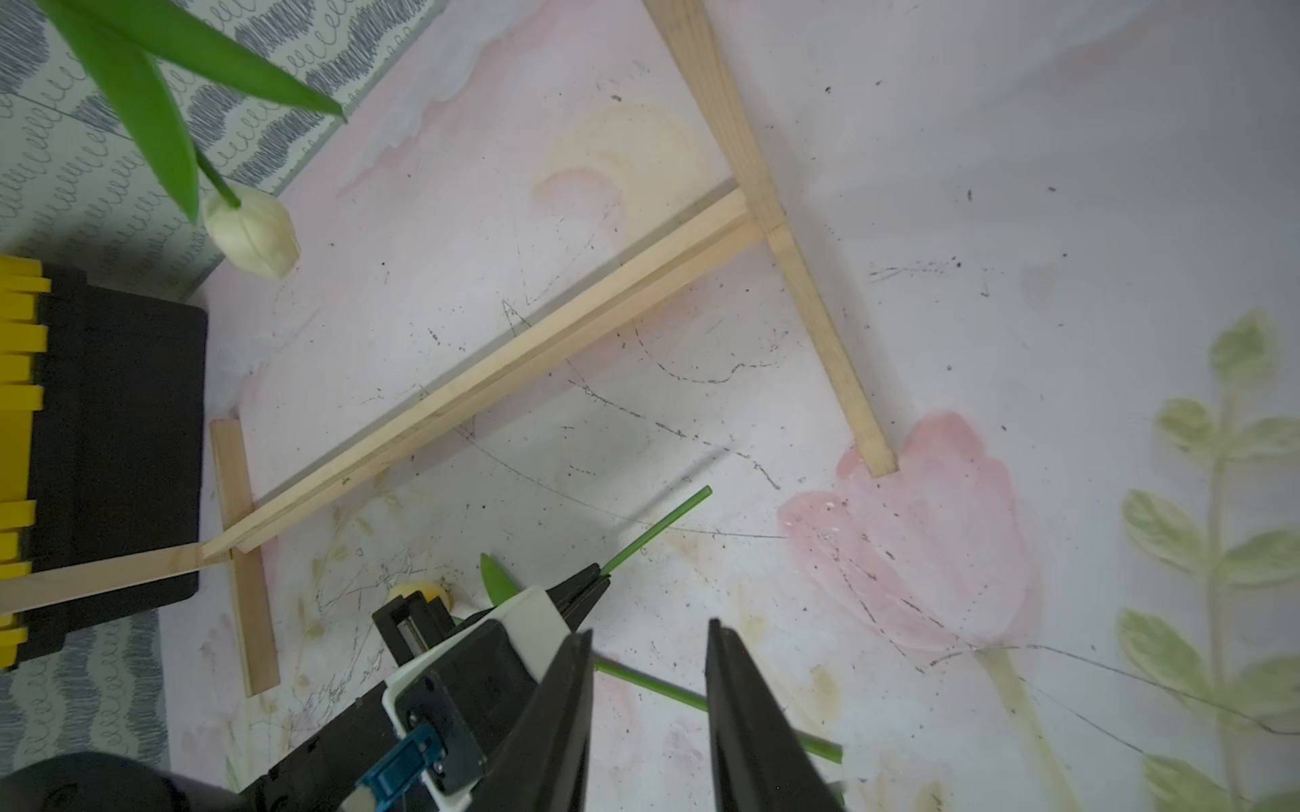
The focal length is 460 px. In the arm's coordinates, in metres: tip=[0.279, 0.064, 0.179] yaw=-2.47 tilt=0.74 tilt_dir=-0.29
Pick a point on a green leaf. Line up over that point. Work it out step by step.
Green leaf: pixel (1162, 528)
Going straight down, the gripper lands at: (789, 537)
Offset right in the image ≈ 0.143 m
Offset up in the image ≈ 0.014 m
Image right, in the arm's axes = (cos(yaw), sin(yaw)) = (cos(-2.47), sin(-2.47)) = (-0.783, -0.622)
Image up, in the arm's axes = (-sin(yaw), cos(yaw)) = (0.622, -0.783)
Move = offset right · image right + offset up · image up = 0.143 · (-0.783, -0.622) + 0.014 · (0.622, -0.783) = (-0.103, -0.100) m
Goal = tip + move = (0.279, 0.064) + (-0.103, -0.100) = (0.176, -0.036) m
Distance to move = √((-0.103)² + (-0.100)²) = 0.144 m
Lined up to begin with (within 0.02 m)? 0.144 ≥ 0.02, so no
